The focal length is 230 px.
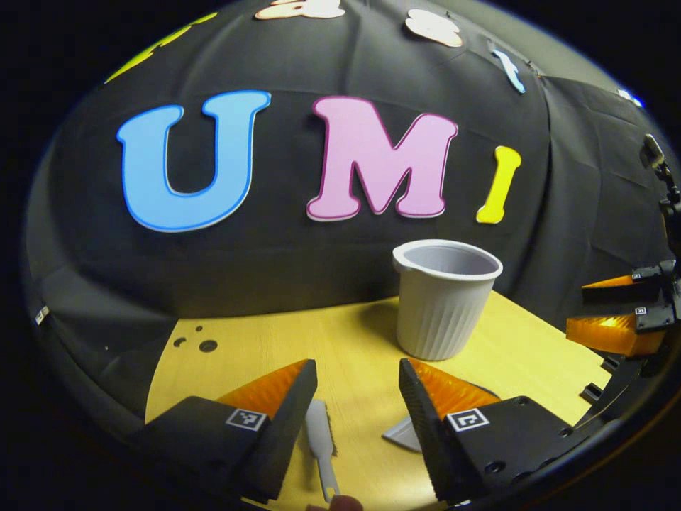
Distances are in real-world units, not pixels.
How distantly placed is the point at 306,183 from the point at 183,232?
272 mm

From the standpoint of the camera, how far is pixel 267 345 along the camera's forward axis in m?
0.460

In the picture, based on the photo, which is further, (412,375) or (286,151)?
(286,151)

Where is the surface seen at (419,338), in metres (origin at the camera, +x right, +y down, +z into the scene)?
(0.149, 0.181, 0.387)

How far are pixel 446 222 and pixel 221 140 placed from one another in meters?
0.528

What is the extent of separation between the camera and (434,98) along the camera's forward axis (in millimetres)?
339

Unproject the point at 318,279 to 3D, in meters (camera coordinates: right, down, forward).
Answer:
(-0.051, 0.065, 0.526)

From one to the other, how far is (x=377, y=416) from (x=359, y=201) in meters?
0.453

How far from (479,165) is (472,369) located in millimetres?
540

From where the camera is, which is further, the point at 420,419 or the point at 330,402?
the point at 330,402

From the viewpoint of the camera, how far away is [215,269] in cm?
44.3

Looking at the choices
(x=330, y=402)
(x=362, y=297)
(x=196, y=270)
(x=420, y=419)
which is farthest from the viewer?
(x=362, y=297)

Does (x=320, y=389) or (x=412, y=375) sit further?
(x=320, y=389)

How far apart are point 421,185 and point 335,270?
0.287m

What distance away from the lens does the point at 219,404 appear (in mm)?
71

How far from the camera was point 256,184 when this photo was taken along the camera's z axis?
0.369 meters

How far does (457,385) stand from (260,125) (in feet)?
1.464

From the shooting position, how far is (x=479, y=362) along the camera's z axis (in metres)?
0.375

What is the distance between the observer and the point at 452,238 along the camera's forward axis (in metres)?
0.550

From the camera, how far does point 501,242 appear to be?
59.6cm

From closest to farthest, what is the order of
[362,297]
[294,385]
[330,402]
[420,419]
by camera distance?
1. [420,419]
2. [294,385]
3. [330,402]
4. [362,297]

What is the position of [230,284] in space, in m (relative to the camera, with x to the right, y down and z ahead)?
(-0.253, 0.074, 0.475)

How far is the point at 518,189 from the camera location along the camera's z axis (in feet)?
1.668
